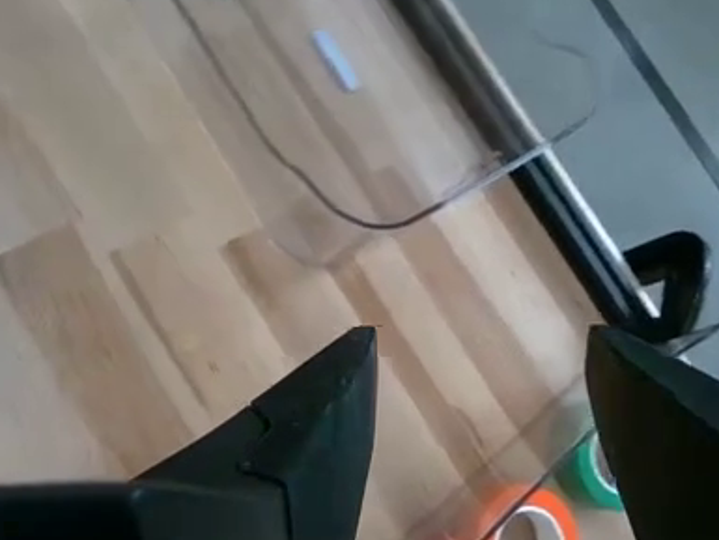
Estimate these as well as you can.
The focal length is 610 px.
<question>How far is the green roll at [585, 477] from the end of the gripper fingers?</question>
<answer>0.26 m</answer>
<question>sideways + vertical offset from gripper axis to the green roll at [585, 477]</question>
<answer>right: 0.07 m and down: 0.18 m</answer>
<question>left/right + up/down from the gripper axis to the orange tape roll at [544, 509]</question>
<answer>right: 0.05 m and down: 0.18 m</answer>
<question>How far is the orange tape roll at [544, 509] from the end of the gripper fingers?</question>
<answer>0.24 m</answer>
